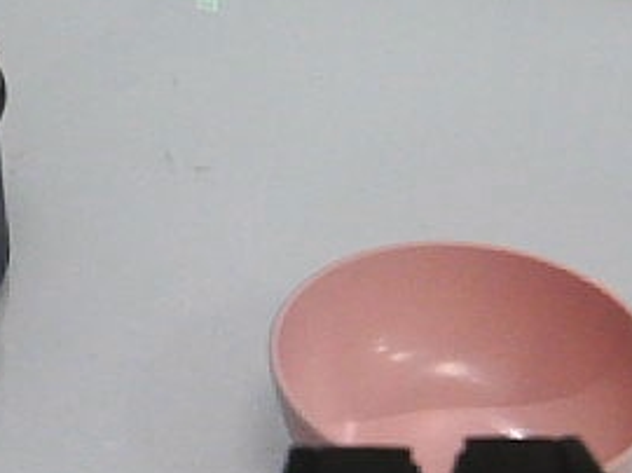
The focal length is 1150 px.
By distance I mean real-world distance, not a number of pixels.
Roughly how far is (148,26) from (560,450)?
0.678 metres

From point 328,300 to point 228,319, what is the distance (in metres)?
0.080

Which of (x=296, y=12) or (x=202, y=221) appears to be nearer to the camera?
(x=202, y=221)

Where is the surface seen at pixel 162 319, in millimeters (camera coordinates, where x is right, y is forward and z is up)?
(-63, 488, -35)

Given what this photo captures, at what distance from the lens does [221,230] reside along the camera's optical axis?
1.799 feet

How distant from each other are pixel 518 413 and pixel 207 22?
426 mm

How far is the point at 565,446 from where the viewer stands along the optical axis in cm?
11.0

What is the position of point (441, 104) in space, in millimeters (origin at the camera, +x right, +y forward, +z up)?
(74, 680, 79)

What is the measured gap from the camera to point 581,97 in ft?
2.285

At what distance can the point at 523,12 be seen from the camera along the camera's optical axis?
0.815 meters

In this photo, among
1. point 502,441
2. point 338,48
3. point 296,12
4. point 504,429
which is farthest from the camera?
point 296,12

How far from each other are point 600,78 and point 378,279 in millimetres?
348

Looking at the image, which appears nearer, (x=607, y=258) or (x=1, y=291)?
(x=1, y=291)

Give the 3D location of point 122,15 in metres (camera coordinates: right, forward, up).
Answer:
(-0.127, 0.773, 0.146)

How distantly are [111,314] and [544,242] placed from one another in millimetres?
208

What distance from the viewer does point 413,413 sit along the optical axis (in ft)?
1.412

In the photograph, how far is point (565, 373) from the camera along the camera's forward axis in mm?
424

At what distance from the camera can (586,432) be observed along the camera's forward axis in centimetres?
40.2

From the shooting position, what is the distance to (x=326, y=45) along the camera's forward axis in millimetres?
744

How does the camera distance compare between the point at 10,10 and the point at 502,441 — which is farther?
the point at 10,10

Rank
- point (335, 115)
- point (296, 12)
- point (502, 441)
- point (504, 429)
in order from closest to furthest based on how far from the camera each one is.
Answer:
point (502, 441)
point (504, 429)
point (335, 115)
point (296, 12)

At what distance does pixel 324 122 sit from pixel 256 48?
0.111 metres

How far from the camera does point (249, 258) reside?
530 millimetres
